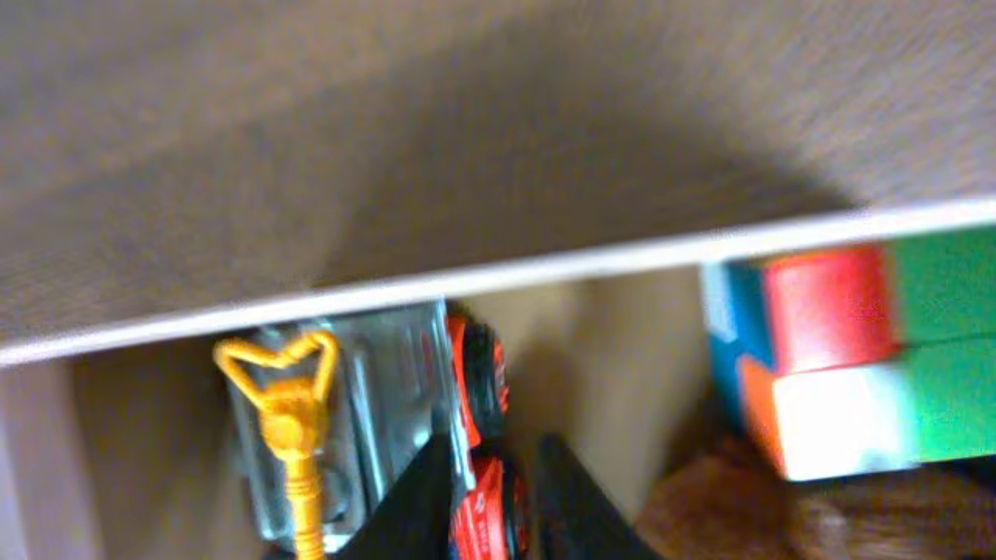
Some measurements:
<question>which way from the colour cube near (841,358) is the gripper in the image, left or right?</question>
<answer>left</answer>
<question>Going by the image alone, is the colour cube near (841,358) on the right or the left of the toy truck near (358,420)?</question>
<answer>right</answer>
